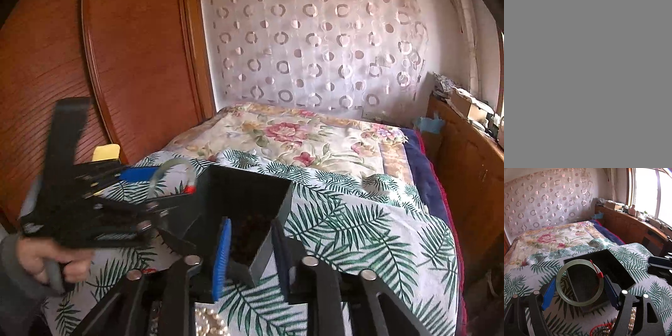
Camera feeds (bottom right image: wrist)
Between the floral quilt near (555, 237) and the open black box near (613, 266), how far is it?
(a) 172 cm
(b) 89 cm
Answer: (b)
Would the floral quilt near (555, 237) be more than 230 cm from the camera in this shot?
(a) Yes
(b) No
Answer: (b)
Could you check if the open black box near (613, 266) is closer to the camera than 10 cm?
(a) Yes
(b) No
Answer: (b)
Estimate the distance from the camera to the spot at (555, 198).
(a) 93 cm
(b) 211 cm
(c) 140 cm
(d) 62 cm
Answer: (c)
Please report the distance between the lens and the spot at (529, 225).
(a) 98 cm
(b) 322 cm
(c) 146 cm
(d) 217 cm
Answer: (c)
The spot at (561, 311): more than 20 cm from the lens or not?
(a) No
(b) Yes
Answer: (a)
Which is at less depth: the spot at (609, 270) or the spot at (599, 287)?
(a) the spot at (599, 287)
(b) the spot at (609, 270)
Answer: (a)
